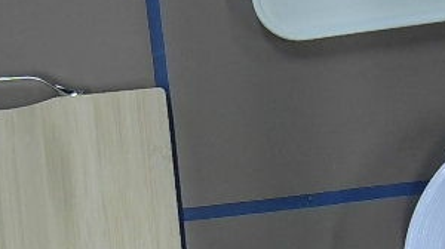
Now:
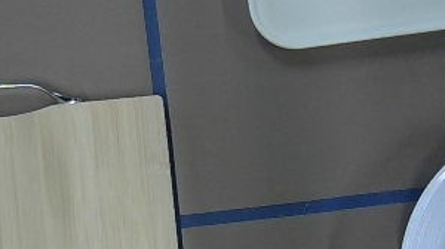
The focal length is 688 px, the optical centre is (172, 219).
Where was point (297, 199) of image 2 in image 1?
[300, 192]
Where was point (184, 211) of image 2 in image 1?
[187, 204]
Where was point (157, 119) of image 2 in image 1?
[160, 112]
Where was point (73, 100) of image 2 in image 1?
[75, 92]
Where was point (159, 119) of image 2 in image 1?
[161, 112]
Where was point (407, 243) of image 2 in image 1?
[411, 236]
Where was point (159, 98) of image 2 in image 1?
[161, 91]
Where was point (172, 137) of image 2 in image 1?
[175, 129]
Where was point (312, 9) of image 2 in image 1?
[315, 0]
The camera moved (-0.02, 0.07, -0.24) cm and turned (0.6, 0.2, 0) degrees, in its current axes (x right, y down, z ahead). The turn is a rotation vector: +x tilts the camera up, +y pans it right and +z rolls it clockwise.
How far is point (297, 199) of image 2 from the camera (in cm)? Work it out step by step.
Match in image 1: (300, 192)
Lens distortion: small
With the camera's turn undone = (300, 192) rotated by (-0.6, -0.2, 0) degrees = (297, 199)
Disparity in x = 297 - 297 = 0 px, too small to triangulate
Depth ~ 51.6 cm
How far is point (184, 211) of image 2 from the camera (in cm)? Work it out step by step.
Match in image 1: (187, 204)
Lens distortion: small
With the camera's turn undone = (187, 204) rotated by (-0.6, -0.2, 0) degrees = (185, 211)
Disparity in x = 185 - 184 = 1 px, too small to triangulate
Depth ~ 51.6 cm
